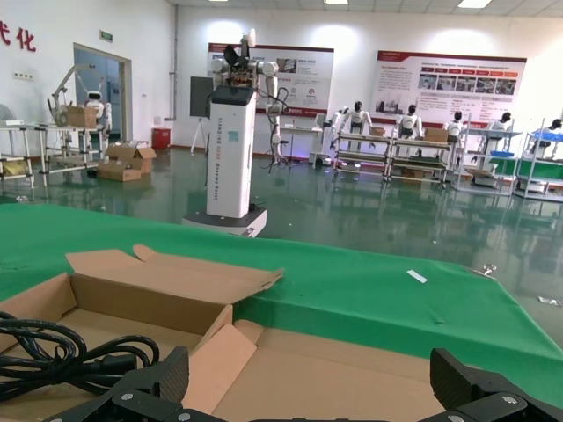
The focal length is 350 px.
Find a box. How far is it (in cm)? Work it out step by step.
Position in the image: (435, 135)
Edges: (426, 134), (447, 136)
Apparent span = √((447 − 426)² + (136 − 134)²) = 21 px
Actual span ≈ 33.7 cm
Depth = focal length × actual span / apparent span = 350 × 33.7 / 21 = 561.7 cm
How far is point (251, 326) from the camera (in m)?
0.472
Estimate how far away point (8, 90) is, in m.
4.378
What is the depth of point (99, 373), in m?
0.340
